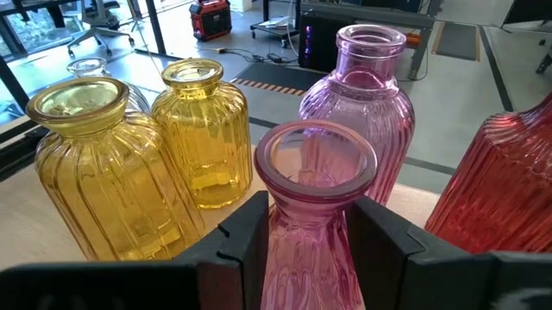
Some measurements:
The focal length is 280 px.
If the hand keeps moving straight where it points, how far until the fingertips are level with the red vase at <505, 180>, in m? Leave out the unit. 0.020
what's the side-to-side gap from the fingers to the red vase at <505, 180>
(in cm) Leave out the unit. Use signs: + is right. +9.2
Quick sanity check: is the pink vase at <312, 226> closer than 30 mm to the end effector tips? yes
